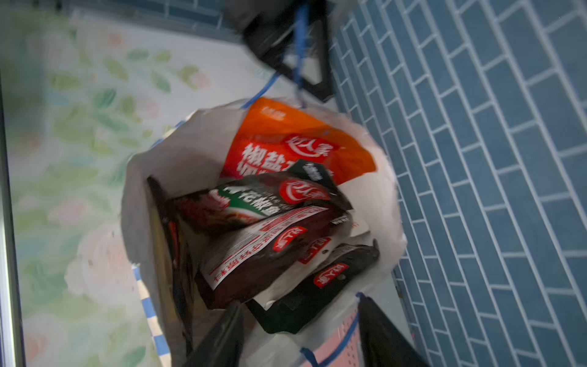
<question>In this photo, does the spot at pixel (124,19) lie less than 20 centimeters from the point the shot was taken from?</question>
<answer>no</answer>
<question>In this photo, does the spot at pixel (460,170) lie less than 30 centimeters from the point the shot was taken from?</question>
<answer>no</answer>
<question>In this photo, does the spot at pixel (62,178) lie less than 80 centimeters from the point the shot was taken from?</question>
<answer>yes</answer>
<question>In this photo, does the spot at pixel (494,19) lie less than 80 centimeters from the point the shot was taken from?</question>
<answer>yes</answer>
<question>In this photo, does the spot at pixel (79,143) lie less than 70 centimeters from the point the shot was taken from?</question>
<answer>yes</answer>
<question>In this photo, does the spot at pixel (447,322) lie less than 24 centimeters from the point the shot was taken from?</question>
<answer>no</answer>
